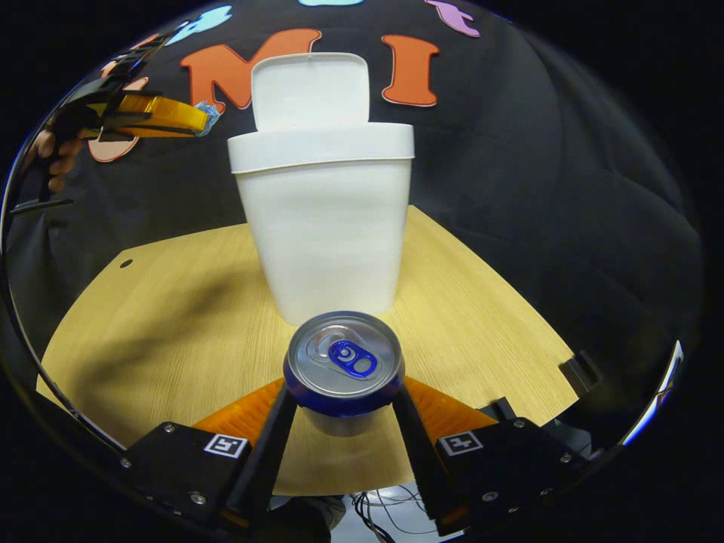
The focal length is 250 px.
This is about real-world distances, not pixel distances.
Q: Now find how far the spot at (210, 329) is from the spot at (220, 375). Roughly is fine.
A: About 89 mm
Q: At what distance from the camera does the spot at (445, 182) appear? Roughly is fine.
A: About 580 mm
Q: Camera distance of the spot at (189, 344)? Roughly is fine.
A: About 258 mm
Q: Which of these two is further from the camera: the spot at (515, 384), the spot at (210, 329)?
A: The spot at (210, 329)
